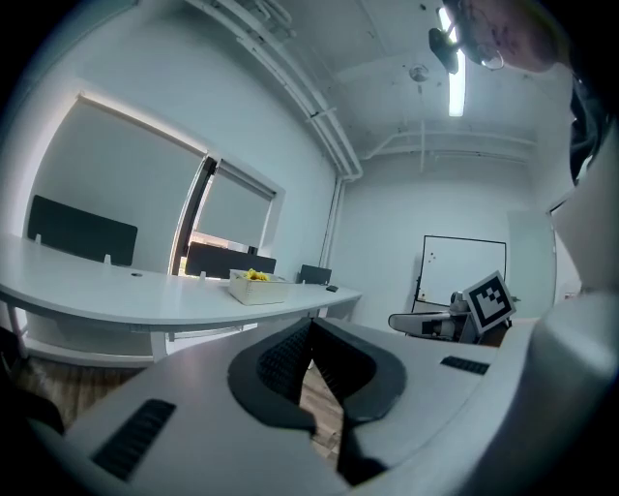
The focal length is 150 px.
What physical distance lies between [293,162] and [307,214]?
694 millimetres

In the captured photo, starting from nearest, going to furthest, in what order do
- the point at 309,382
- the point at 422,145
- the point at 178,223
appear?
the point at 178,223 → the point at 309,382 → the point at 422,145

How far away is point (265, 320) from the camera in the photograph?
2.305 feet

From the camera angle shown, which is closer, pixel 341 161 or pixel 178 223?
pixel 178 223

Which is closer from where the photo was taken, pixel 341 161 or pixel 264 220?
pixel 264 220

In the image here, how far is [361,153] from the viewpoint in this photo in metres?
2.344

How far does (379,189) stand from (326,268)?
175.2cm

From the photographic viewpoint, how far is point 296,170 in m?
1.680

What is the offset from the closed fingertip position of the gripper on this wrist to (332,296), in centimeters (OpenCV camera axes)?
(23.9, 45.2, 134.4)

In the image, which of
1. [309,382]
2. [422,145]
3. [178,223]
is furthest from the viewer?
[422,145]

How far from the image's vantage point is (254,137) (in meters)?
1.157

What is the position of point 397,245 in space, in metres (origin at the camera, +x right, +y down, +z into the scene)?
(1.421, -0.038, 2.134)

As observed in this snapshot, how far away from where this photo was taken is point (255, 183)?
1.433m

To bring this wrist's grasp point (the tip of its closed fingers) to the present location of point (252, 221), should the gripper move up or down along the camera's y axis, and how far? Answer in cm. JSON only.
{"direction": "up", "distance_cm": 33.9}

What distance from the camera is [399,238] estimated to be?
6.983 feet

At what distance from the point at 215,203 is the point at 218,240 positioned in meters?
0.362

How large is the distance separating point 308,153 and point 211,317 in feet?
6.918

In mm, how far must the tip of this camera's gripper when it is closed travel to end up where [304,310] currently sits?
926

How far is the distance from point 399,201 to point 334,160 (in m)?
1.317

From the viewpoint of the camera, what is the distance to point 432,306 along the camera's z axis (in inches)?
61.69

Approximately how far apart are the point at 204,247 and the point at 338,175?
8.159 ft

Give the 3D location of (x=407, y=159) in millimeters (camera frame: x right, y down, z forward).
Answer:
(1911, -1704, 2242)

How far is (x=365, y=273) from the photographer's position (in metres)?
2.302

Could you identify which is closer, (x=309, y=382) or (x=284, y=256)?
(x=309, y=382)

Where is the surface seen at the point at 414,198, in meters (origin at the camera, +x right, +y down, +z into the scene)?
(1.803, -0.847, 2.098)

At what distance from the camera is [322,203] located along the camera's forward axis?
2256mm

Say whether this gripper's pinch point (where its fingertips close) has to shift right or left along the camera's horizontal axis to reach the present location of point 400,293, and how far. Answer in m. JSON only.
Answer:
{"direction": "right", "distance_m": 1.412}
